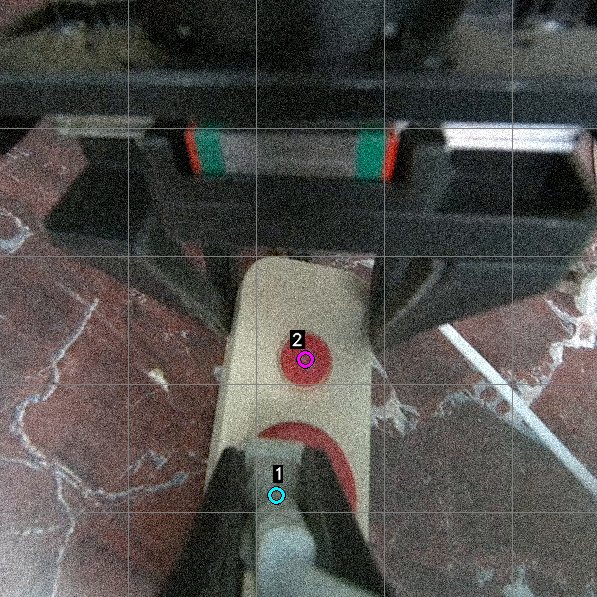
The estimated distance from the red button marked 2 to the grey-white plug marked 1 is 0.048 m.
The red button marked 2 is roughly 0.017 m across.
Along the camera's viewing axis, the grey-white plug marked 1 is 0.078 m out.
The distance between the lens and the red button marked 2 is 0.122 m.
